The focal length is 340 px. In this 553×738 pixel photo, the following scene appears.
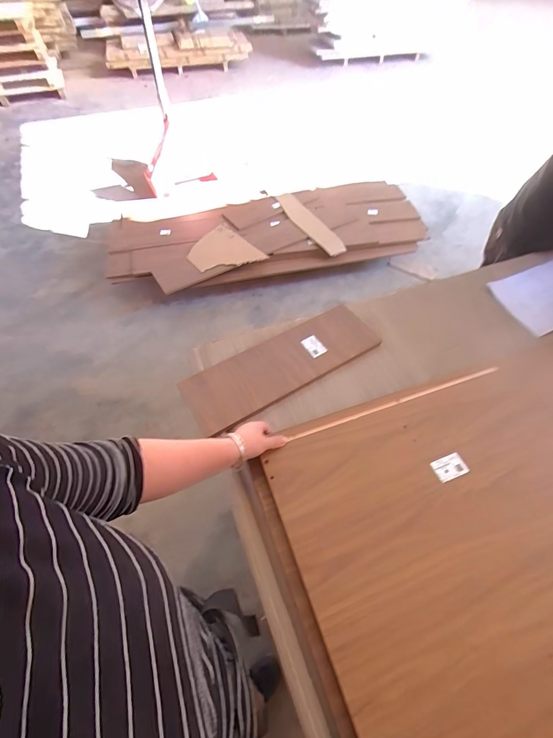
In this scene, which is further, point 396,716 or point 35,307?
point 35,307

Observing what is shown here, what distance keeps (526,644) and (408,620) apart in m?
0.17

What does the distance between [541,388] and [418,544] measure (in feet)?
1.48

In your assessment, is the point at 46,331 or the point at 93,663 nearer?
the point at 93,663

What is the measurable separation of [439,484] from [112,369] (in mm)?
1707

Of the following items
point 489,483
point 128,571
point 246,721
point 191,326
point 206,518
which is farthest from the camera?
point 191,326

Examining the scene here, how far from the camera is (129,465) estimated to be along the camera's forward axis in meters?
0.43

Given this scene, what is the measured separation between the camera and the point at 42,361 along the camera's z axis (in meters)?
1.82

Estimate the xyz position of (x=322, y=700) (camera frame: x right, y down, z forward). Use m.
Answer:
(0.066, 0.480, 0.494)

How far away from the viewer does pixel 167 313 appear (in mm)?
1895

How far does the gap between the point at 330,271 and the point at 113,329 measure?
1.28 metres

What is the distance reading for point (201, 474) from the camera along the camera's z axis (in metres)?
0.55

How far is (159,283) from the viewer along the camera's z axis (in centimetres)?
187.5

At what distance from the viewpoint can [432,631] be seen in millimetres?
503

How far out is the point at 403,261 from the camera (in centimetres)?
215.5

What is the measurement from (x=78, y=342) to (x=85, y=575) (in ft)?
6.32

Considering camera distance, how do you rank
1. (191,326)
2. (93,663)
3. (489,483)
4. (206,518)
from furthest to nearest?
1. (191,326)
2. (206,518)
3. (489,483)
4. (93,663)

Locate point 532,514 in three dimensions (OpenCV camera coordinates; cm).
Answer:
(44.3, 25.2, 59.1)

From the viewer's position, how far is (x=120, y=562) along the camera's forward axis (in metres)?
0.26

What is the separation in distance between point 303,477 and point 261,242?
5.482ft

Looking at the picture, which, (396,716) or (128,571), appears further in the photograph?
(396,716)

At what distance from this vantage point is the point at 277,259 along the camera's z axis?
6.352 ft

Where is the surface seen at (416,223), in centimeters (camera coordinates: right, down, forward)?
(84.2, -87.3, 205.4)
